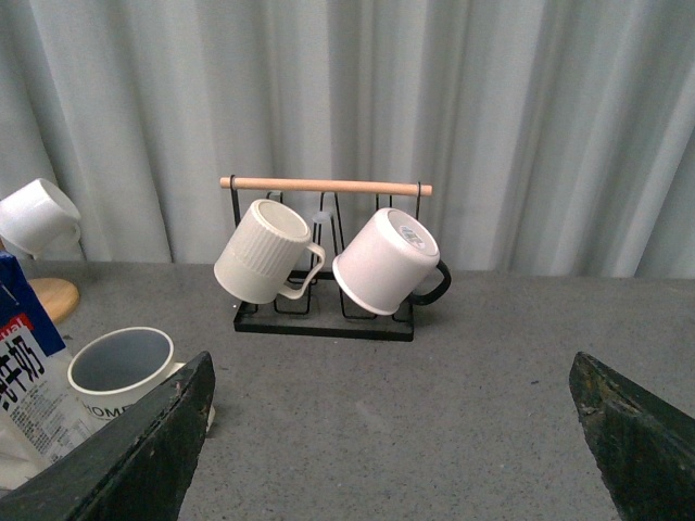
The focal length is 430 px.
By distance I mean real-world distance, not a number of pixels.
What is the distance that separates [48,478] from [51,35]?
0.63 metres

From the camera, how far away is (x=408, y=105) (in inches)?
22.73

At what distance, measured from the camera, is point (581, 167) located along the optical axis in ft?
1.98

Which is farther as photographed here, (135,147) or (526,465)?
(135,147)

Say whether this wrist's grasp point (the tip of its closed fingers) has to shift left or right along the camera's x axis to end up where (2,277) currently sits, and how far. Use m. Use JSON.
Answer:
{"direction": "left", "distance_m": 0.241}

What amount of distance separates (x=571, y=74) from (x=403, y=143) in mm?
241

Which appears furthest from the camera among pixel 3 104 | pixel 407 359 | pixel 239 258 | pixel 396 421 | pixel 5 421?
pixel 3 104

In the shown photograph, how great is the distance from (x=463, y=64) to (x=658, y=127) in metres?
0.28

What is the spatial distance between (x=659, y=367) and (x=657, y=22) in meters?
0.42

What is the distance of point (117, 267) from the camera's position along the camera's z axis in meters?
0.69

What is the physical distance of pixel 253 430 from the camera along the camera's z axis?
1.378 ft

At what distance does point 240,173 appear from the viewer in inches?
24.27

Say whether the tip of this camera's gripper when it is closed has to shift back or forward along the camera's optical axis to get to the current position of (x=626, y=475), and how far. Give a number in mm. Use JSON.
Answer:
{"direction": "back", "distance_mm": 19}

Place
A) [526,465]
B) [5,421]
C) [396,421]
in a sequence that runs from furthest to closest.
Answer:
1. [396,421]
2. [526,465]
3. [5,421]

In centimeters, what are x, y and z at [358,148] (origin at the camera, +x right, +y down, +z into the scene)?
(1.6, -17.5, 64.2)

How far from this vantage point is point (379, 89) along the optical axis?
1.962 feet

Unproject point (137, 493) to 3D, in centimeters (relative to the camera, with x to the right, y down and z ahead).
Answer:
(-3.4, 3.7, 7.0)

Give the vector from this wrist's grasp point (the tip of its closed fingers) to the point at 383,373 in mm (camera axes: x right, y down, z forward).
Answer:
(32, 100, 388)

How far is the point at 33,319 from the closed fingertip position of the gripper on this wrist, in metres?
0.32

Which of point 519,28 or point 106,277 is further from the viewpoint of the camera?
point 106,277

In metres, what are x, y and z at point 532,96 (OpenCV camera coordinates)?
(0.242, -0.223, 0.564)

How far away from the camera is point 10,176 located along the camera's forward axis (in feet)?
1.99

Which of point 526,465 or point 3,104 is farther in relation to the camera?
point 3,104

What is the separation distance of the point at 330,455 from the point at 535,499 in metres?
0.18

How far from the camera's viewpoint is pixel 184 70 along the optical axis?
0.55 meters

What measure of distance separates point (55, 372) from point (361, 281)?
28.5 cm

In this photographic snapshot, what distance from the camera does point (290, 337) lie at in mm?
543
